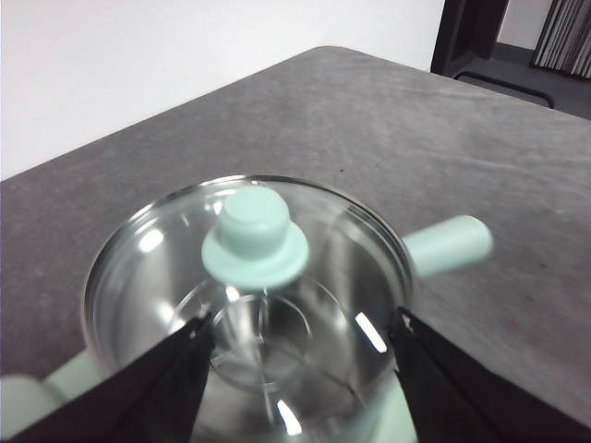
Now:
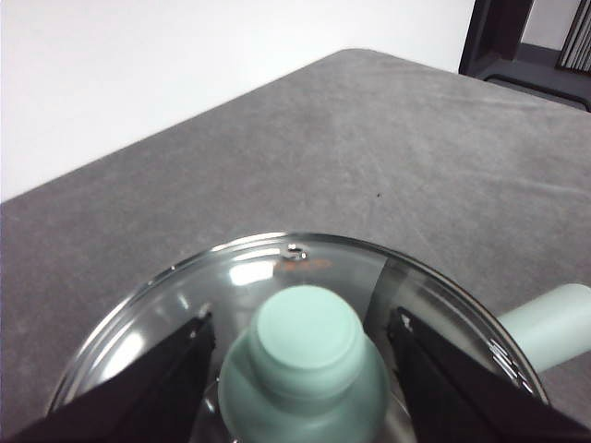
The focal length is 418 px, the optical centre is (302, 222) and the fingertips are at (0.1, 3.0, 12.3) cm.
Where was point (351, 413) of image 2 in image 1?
[283, 260]
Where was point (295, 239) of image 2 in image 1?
[257, 179]
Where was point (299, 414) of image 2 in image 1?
[250, 258]
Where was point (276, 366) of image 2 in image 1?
[235, 223]
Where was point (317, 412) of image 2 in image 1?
[261, 254]
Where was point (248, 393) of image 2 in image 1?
[221, 252]
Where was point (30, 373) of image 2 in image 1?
[49, 305]
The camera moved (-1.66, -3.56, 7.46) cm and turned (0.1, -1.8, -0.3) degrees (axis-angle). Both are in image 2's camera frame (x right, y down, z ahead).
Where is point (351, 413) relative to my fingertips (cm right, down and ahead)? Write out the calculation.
Same point in image 1: (283, 260)
Lens distortion: small
With the camera's turn undone = (283, 260) rotated by (-0.1, 1.8, 0.3) degrees = (296, 261)
Parallax in y = 261 - 413 = -152 px
Pixels from centre = 261 - 222 = 39 px
Depth = (focal length * move down - pixels from centre * move ahead) / parallax = (418 * (-3.56) - 39 * 7.46) / (-152) = (-1488.08 - 290.94) / (-152) = -1779.02 / (-152) = 11.7 cm
Right of the camera = (x - centre x) * depth / focal length = (351 - 302) * 11.7 / 418 = 1.4 cm
Down from the camera = (y - centre y) * depth / focal length = (413 - 222) * 11.7 / 418 = 5.3 cm
From the fingertips = (right, down, depth) - fingertips = (1.4, 5.3, 11.7) - (0.1, 3.0, 12.3) = (1.3, 2.3, -0.6) cm
Is that point where the fingertips would close? no
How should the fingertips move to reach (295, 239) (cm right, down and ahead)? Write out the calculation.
Same point in image 1: (257, 179)
Lens distortion: small
With the camera's turn undone = (257, 179) rotated by (-0.1, 1.8, 0.3) degrees = (270, 180)
Parallax in y = 180 - 239 = -59 px
Pixels from centre = 180 - 222 = -42 px
Depth = (focal length * move down - pixels from centre * move ahead) / parallax = (418 * (-3.56) - (-42) * 7.46) / (-59) = (-1488.08 - (-313.32)) / (-59) = -1174.76 / (-59) = 19.9 cm
Right of the camera = (x - centre x) * depth / focal length = (295 - 302) * 19.9 / 418 = -0.3 cm
Down from the camera = (y - centre y) * depth / focal length = (239 - 222) * 19.9 / 418 = 0.8 cm
From the fingertips = (right, down, depth) - fingertips = (-0.3, 0.8, 19.9) - (0.1, 3.0, 12.3) = (-0.4, -2.2, 7.6) cm
Is that point where the fingertips would close? no
